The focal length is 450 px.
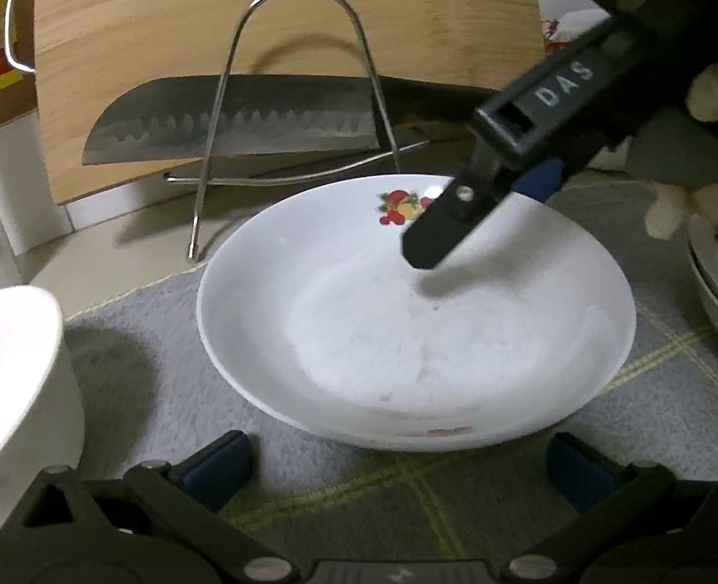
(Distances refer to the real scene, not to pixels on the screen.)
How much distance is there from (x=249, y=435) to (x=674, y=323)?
0.211 m

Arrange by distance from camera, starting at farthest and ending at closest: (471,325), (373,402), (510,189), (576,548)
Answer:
(471,325) → (373,402) → (510,189) → (576,548)

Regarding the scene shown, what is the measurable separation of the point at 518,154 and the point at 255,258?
5.30 inches

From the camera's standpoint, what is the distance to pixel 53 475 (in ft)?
0.266

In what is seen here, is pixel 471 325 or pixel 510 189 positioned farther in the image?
pixel 471 325

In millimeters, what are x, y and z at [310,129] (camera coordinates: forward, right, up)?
(255, -30, 96)

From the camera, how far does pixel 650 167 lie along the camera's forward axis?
0.517ft

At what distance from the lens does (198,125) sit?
232 mm

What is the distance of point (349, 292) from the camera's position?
0.218 meters

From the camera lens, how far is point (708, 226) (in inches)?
8.29

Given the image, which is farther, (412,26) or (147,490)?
(412,26)

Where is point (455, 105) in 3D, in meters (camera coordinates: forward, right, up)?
(0.266, 0.059, 0.120)

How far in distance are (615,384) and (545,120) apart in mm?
117

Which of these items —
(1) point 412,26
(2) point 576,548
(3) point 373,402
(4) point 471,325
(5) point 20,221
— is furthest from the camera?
(5) point 20,221

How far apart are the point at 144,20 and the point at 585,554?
0.301m

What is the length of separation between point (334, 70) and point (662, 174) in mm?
195

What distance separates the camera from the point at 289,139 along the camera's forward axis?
0.255m

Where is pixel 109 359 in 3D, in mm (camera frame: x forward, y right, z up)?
(194, -122, -30)

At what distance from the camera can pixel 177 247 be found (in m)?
0.276

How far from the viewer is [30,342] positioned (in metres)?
0.150

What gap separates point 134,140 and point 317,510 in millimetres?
214

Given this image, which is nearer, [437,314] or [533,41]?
[437,314]

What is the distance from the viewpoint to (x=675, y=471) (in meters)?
0.127
